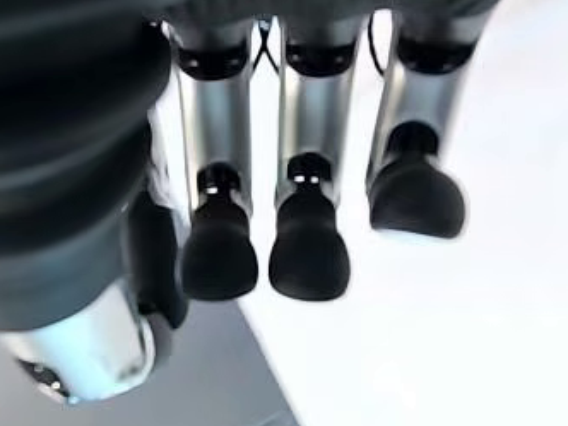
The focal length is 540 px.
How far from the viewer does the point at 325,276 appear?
0.128m

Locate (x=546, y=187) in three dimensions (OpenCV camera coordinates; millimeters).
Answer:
(127, -11, 282)

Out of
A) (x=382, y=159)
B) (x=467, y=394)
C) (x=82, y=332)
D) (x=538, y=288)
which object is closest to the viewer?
(x=82, y=332)

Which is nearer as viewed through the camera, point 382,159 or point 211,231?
point 211,231

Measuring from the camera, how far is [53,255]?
0.257 feet

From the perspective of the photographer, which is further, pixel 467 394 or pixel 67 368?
pixel 467 394

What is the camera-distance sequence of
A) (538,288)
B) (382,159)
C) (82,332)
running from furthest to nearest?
(538,288), (382,159), (82,332)

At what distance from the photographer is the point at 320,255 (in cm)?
13.0

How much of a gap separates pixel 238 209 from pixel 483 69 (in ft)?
0.658

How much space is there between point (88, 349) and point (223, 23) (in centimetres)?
8.7

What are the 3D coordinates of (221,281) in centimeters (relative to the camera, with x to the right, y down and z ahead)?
(-1.5, 1.7, 12.9)

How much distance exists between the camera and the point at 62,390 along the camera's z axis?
15.0 centimetres

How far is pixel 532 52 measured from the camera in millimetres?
266

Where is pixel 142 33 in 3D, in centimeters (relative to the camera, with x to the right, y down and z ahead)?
(-1.9, -2.4, 7.3)

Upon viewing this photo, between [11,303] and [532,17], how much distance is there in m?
0.252

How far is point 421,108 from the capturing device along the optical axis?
0.500 ft

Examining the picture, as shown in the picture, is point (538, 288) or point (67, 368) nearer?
point (67, 368)

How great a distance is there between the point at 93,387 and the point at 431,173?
0.371 feet

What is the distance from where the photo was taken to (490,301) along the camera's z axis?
1.129 feet

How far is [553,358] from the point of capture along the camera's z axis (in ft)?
1.034

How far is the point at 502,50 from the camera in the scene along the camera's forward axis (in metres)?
0.278

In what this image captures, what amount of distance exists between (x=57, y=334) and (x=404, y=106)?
4.21 inches

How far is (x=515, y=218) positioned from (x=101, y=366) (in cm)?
23.8
